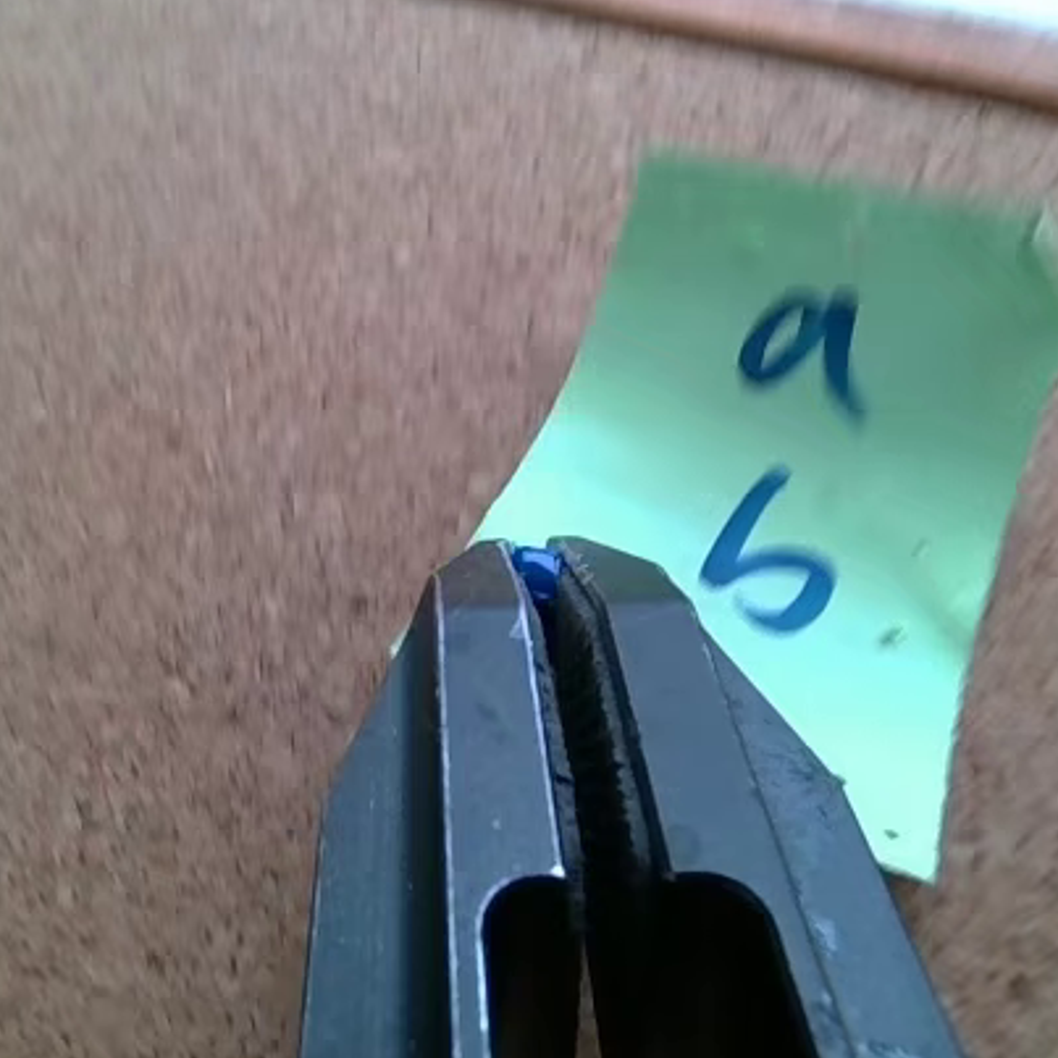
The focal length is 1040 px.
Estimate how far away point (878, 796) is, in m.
0.10
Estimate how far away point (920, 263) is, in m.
0.11
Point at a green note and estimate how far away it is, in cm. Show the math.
Pixel: (799, 410)
Edges: (538, 438), (997, 550)
Span in the image = sqrt((997 - 538)^2 + (550 - 438)^2) = 472 px
Real span: about 5.1 cm
Distance = focal length * real span / span in the image = 1040 * 5.1 / 472 = 11.2 cm
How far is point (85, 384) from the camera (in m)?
0.14
